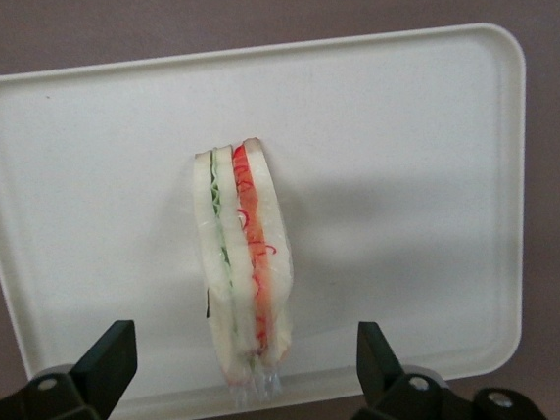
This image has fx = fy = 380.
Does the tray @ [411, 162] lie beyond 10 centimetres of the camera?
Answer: Yes.
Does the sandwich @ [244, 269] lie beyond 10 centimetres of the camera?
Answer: Yes.
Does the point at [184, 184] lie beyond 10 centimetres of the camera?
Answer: Yes.
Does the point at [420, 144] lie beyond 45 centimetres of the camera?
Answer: No.
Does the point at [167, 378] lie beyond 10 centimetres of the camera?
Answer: Yes.
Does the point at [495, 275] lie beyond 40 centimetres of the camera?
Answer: No.
